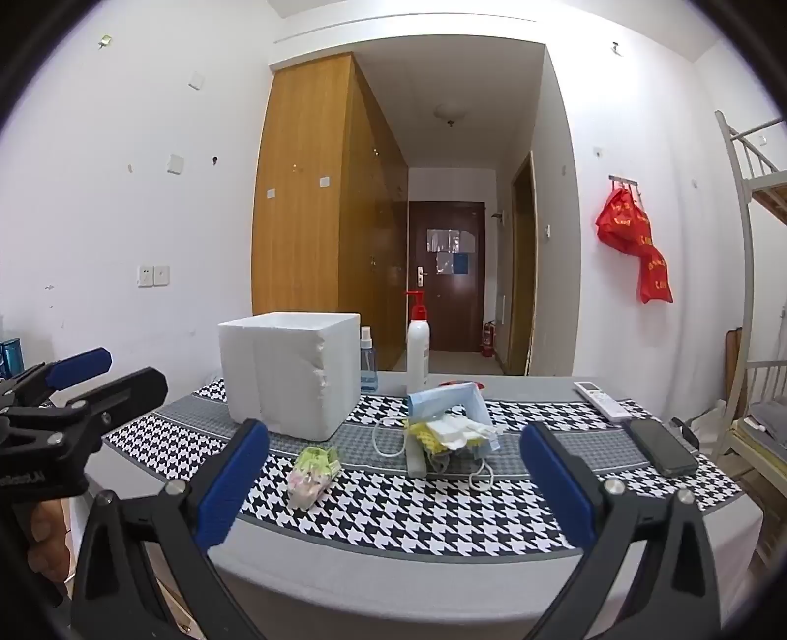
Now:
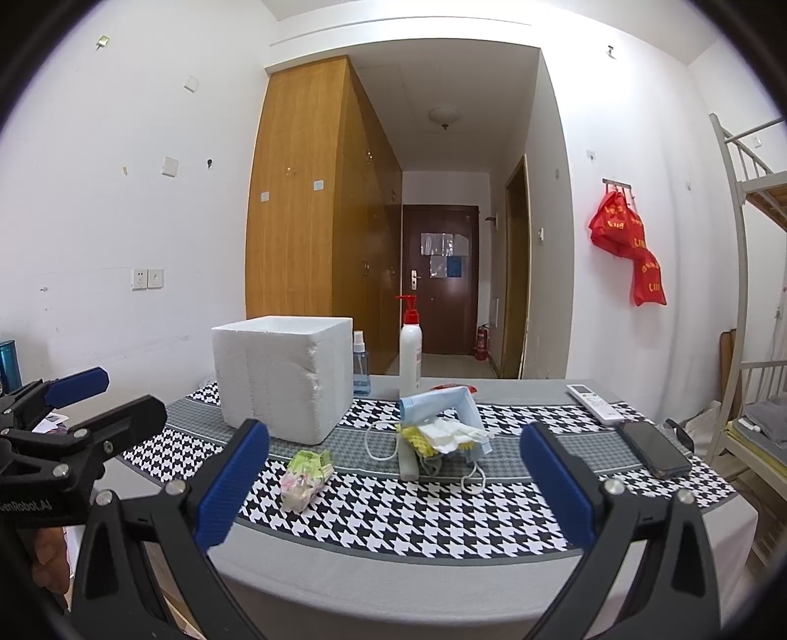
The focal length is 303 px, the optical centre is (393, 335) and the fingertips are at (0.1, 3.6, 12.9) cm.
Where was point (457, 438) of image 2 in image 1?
[465, 434]
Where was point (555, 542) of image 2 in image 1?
[563, 540]
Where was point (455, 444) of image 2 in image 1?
[463, 440]
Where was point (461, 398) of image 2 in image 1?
[469, 394]
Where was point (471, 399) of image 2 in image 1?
[479, 395]
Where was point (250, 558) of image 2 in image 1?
[255, 555]
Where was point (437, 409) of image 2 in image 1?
[445, 405]
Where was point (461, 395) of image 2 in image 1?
[469, 391]
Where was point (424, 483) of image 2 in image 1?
[432, 480]
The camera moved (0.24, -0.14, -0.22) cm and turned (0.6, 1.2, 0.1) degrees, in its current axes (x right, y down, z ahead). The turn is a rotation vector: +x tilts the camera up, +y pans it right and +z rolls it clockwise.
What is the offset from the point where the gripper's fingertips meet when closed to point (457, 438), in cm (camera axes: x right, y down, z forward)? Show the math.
In image 1: (465, 434)
Lens distortion: small
Without the rotation = (465, 434) rotated by (-0.6, -1.2, -0.1) degrees = (459, 437)
Shift in x = 459 − 457 = 2 px, too small to triangulate
Depth by eye ≈ 29.3 cm
Right of the camera ≈ 6.5 cm
Down from the camera ≈ 10.6 cm
From the fingertips = (right, down, depth) − fingertips = (6.5, 10.6, 29.3) − (0.1, 3.6, 12.9) = (6.4, 7.0, 16.4) cm
Between the fingers? no
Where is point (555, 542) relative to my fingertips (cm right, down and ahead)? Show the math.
In image 1: (563, 540)
Lens distortion: too large to triangulate
Depth by eye ≈ 20.1 cm
Right of the camera ≈ 15.1 cm
Down from the camera ≈ 19.3 cm
From the fingertips = (right, down, depth) − fingertips = (15.1, 19.3, 20.1) − (0.1, 3.6, 12.9) = (15.0, 15.7, 7.2) cm
Between the fingers? no
